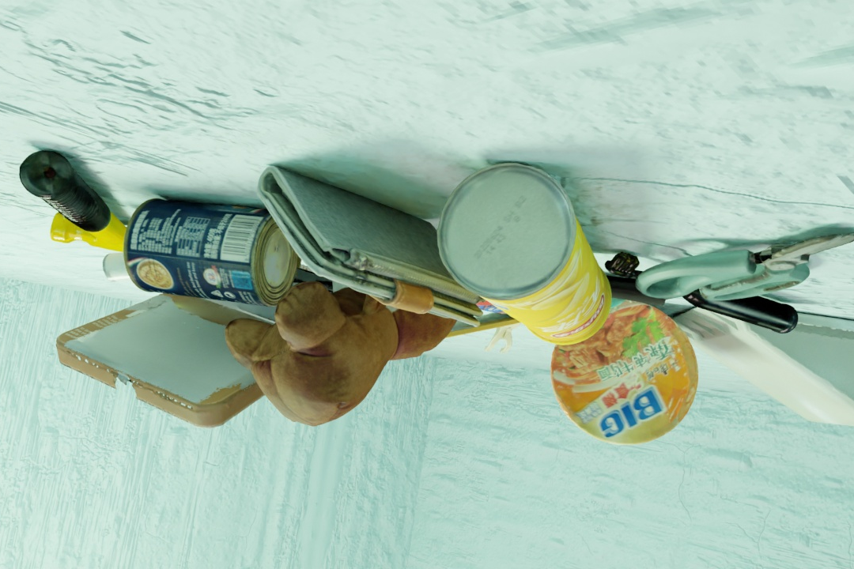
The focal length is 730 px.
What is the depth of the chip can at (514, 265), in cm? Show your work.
Edge pixels: (448, 198), (611, 306)
True span parallel to the image plane ≈ 12.1 cm
Apparent span = √((611 − 448)² + (306 − 198)²) = 196 px
Distance = focal length × true span / apparent span = 730 × 12.1 / 196 = 45.1 cm
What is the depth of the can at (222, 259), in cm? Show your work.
Edge pixels: (124, 241), (299, 262)
True span parallel to the image plane ≈ 13.8 cm
Apparent span = √((299 − 124)² + (262 − 241)²) = 176 px
Distance = focal length × true span / apparent span = 730 × 13.8 / 176 = 57.2 cm
